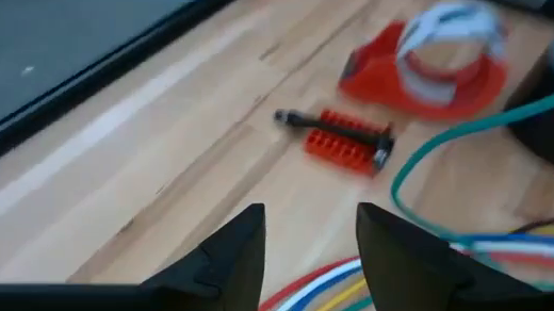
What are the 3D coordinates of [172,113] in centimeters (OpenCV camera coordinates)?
(-10.1, -4.0, 33.1)

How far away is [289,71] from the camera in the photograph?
1.202 ft

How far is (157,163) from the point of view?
0.966 ft

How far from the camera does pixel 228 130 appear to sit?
0.32 meters

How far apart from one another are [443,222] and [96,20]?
2.09m

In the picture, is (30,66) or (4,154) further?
(30,66)

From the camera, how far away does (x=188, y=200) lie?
27.3cm

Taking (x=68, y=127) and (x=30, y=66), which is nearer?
(x=68, y=127)

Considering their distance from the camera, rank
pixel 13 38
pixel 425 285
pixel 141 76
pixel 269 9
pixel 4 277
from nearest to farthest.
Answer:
1. pixel 425 285
2. pixel 4 277
3. pixel 141 76
4. pixel 269 9
5. pixel 13 38

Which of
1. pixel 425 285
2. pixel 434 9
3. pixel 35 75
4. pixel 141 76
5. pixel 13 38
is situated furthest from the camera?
pixel 13 38

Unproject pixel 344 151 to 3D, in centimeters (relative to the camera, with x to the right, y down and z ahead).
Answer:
(5.5, -0.3, 28.5)

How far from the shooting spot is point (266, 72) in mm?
365

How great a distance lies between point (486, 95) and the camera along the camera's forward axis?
27.7cm

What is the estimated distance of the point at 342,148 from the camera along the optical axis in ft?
0.94

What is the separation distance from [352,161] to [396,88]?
0.08 m

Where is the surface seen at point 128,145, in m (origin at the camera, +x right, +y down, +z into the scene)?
(-0.133, -0.009, 0.307)

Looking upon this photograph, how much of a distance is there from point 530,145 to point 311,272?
0.732 feet

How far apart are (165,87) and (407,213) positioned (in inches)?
10.12

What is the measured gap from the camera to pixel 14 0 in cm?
198.1

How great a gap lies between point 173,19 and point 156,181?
21.0cm

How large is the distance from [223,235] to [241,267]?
12 millimetres

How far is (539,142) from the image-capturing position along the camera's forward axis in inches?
11.46

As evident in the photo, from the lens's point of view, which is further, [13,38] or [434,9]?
[13,38]
